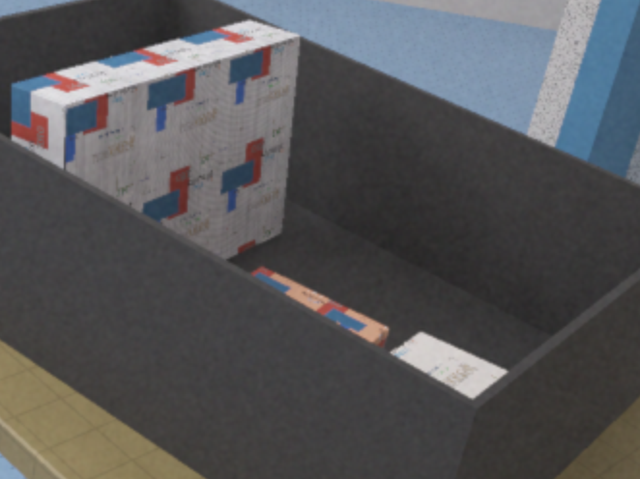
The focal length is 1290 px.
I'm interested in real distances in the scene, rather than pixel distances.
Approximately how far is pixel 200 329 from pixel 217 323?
1.8cm

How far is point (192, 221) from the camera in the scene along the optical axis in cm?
110.8

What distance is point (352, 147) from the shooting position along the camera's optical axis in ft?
4.086

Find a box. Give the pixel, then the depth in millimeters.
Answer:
(176,130), 1049 millimeters

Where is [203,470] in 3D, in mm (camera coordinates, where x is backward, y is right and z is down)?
(-913, -83, 165)

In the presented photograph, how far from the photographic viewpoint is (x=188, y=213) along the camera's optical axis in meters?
1.100

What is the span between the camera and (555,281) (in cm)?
115.8

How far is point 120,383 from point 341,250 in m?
0.358

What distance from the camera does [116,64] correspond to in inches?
40.42

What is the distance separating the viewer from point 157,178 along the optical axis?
104.9 cm

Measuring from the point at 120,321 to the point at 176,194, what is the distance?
18.7 cm

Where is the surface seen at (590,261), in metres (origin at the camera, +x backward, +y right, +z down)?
(-1.132, 0.235, 0.019)

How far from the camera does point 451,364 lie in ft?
3.210

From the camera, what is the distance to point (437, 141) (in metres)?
1.187
